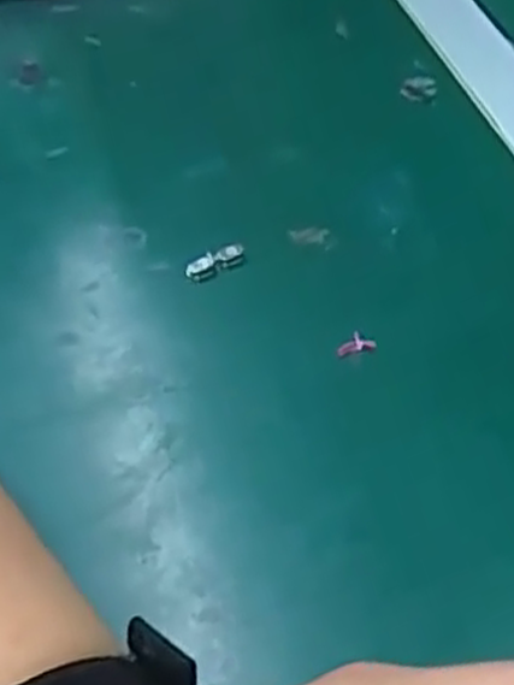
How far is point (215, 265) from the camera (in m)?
0.38
